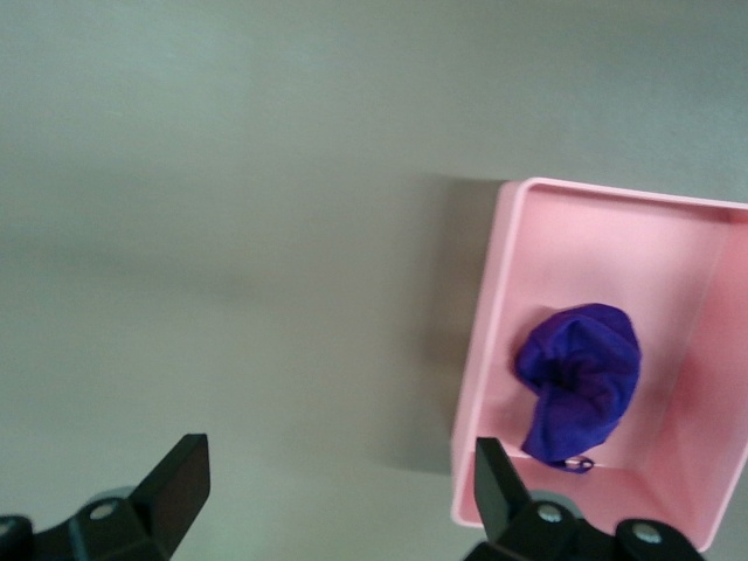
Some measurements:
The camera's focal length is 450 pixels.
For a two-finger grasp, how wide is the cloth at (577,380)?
4.1 inches.
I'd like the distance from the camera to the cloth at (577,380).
17.1 inches.
